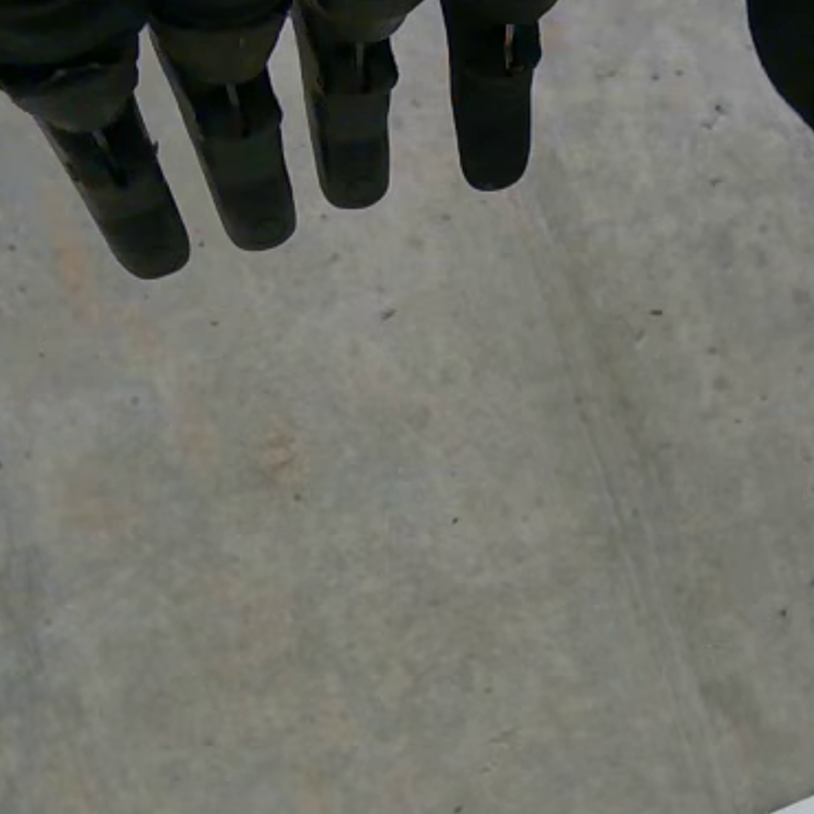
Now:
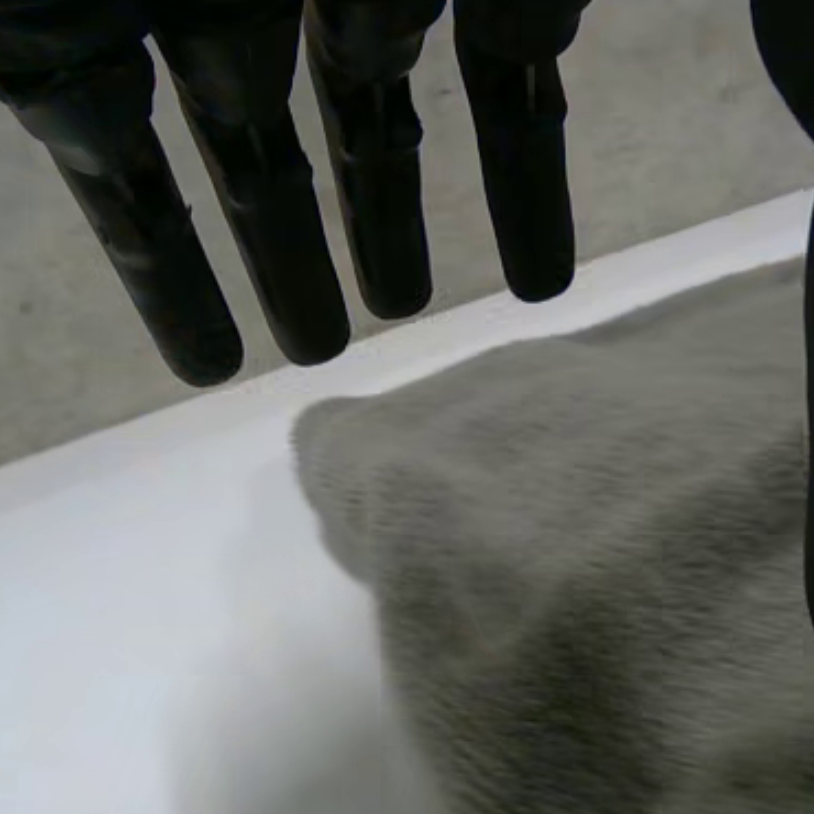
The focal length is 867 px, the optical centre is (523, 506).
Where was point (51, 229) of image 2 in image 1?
[484, 741]
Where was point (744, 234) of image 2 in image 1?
out of view
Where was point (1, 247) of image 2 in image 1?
[444, 759]
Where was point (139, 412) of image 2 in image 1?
out of view
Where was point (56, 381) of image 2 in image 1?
out of view
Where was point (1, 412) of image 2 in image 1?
out of view
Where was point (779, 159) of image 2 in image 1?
out of view
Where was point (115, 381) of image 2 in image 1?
out of view
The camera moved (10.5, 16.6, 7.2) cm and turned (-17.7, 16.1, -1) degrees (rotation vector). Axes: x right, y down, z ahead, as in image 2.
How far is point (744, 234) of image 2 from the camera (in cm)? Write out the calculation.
In image 1: out of view, so can't triangulate
Depth ≈ 74.6 cm
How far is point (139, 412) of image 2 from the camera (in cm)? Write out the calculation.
In image 1: out of view, so can't triangulate
Depth ≈ 65.7 cm
